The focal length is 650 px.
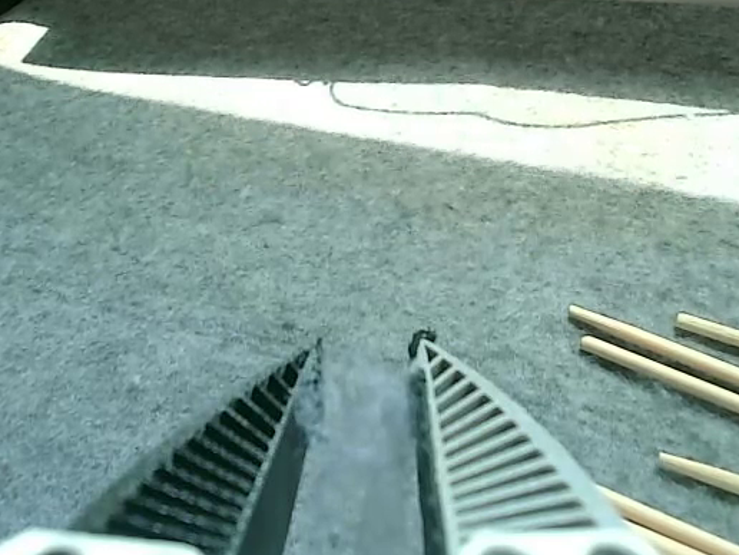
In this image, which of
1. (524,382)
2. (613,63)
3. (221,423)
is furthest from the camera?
(613,63)

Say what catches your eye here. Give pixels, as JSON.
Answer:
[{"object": "thin cable", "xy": [530, 125]}]

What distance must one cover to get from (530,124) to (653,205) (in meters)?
0.08

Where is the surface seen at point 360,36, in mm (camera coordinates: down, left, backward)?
(-155, 6, -413)

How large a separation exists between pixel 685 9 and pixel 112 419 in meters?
0.39

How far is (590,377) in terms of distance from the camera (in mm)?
232

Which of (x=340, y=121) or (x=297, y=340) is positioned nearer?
(x=297, y=340)

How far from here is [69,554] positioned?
0.07 m

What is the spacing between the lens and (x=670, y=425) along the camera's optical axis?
0.715 ft

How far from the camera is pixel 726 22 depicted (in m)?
0.38

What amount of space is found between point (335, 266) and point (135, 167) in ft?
0.46

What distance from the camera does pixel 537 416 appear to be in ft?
0.73

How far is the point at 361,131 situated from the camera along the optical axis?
344 millimetres

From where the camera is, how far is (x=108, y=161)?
13.71 inches

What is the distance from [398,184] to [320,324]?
90 mm

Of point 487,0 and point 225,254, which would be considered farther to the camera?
point 487,0

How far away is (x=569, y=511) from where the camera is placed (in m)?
0.09

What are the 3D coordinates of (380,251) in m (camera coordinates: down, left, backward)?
(-0.011, -0.005, -0.283)
